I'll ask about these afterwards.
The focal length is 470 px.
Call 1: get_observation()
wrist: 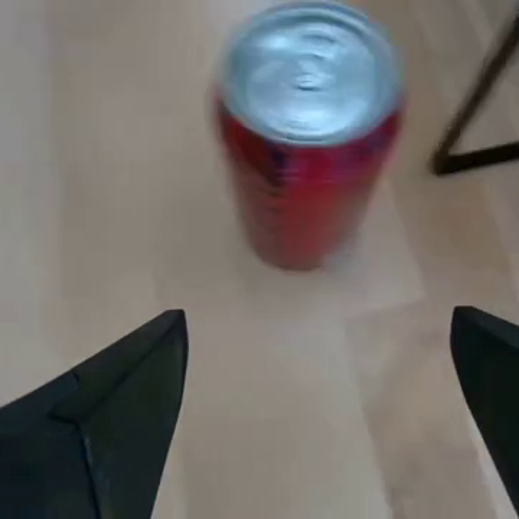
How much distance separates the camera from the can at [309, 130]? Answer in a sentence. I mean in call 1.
The range from the camera to the can at [309, 130] is 13.8 centimetres.
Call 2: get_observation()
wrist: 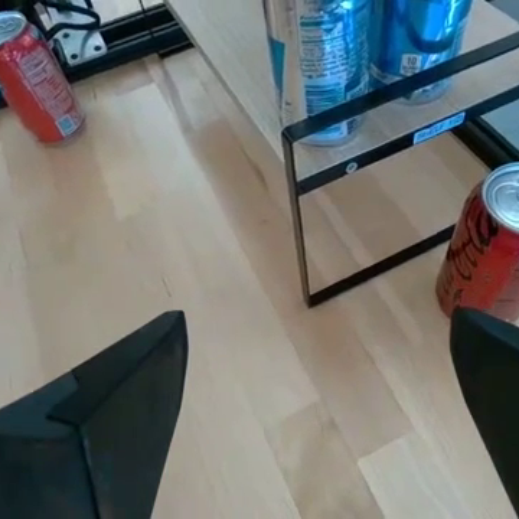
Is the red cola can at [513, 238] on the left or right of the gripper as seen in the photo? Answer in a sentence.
Horizontally, the red cola can at [513, 238] is offset from the gripper to the right.
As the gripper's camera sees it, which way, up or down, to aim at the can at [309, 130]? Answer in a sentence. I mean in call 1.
Going by the hand-eye camera, the hand must shift toward the can at [309, 130] up.
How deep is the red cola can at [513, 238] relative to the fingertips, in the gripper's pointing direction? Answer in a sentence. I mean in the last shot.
The along-axis distance from the fingertips to the red cola can at [513, 238] works out to 15.6 centimetres.
